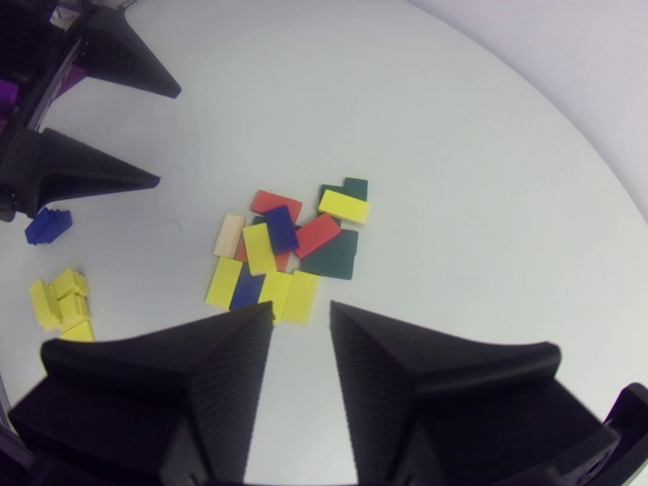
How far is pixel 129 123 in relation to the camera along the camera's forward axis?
0.32 metres

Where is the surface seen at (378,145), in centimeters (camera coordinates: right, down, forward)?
(5.7, -10.1, 30.8)

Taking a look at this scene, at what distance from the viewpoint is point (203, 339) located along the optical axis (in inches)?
2.71

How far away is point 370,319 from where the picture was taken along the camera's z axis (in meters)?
0.10

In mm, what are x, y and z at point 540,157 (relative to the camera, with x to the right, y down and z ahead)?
(285, -106, 320)

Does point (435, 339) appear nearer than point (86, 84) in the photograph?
Yes

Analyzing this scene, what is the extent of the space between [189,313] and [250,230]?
3.47 inches

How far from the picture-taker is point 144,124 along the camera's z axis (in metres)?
0.31

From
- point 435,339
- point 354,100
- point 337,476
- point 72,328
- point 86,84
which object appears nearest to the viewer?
point 435,339

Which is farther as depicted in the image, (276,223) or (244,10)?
(244,10)

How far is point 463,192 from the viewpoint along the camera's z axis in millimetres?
292

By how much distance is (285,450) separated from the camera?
199mm

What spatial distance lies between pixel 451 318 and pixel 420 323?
0.03 metres

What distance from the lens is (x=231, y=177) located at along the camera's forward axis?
11.28 inches

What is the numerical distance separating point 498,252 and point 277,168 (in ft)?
0.76

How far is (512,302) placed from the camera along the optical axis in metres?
0.25

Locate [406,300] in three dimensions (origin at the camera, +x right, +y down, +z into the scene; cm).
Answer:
(6.9, 4.8, 24.8)

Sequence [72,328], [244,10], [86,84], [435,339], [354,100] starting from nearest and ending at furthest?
[435,339], [72,328], [354,100], [86,84], [244,10]

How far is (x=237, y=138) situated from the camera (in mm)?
306

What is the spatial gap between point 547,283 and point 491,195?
113mm

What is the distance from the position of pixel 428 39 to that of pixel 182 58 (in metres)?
0.39

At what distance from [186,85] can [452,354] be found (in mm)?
419

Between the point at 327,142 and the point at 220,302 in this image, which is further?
the point at 327,142
